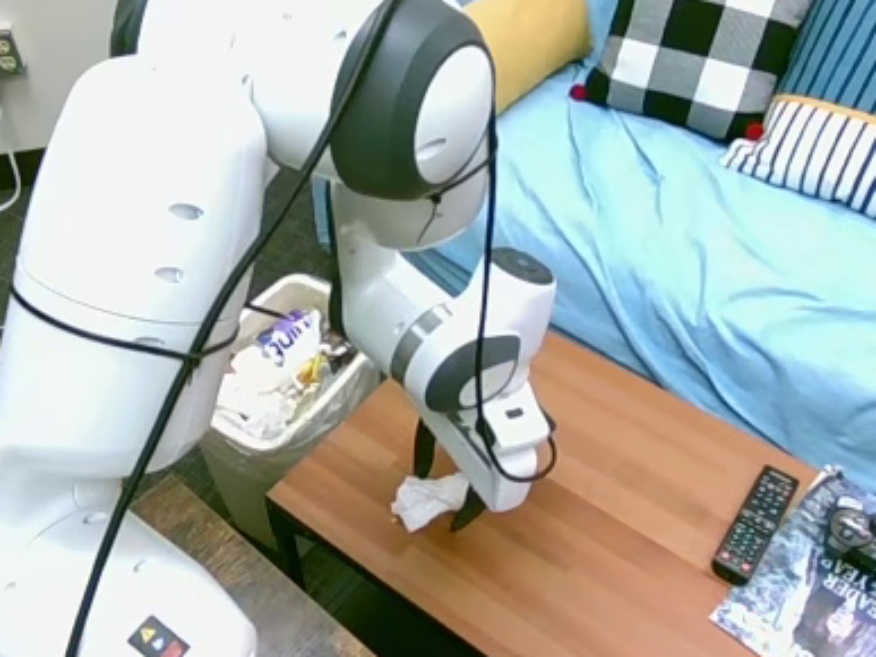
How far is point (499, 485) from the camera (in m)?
0.904
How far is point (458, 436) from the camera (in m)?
0.965
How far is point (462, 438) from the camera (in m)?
0.958
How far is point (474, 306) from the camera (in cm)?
80.8
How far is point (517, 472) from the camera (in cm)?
90.1
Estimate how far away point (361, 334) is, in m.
0.837
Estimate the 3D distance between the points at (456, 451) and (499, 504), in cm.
8.4
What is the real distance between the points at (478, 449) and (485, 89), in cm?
55.8
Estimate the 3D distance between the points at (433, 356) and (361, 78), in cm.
39.9
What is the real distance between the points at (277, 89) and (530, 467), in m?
0.566
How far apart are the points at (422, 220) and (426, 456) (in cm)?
48.7
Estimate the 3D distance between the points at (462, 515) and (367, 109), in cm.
65.8
